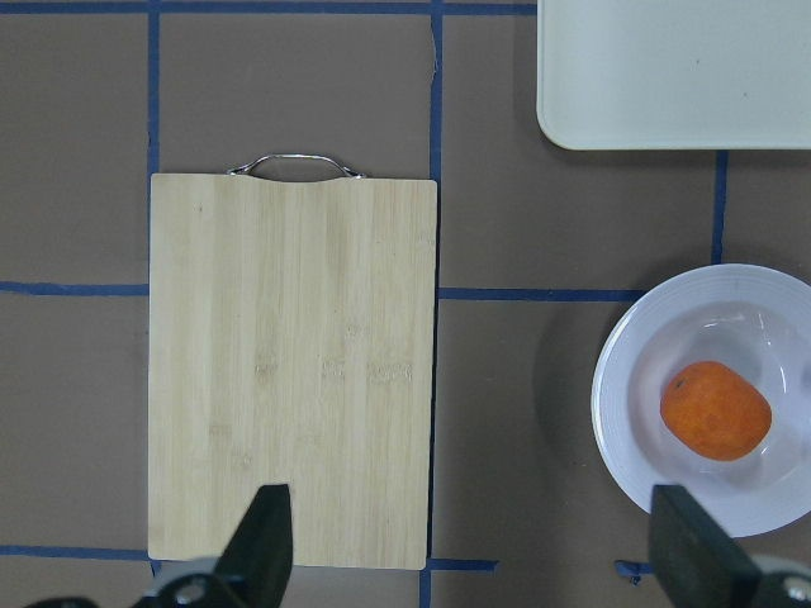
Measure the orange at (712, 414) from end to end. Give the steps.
Real size ≈ 6.6 cm
Edges: (686, 445), (743, 379)
Size in pixels = √((743 − 686)² + (445 − 379)²) = 87 px
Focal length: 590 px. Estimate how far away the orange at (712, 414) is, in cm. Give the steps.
Distance from the camera = focal length × real size ÷ size in pixels = 590 × 6.6 ÷ 87 = 44.8 cm
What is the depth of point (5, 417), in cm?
51.8
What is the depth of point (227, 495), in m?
0.503
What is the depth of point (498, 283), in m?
0.503
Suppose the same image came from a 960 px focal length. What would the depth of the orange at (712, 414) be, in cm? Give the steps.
Distance from the camera = focal length × real size ÷ size in pixels = 960 × 6.6 ÷ 87 = 72.8 cm
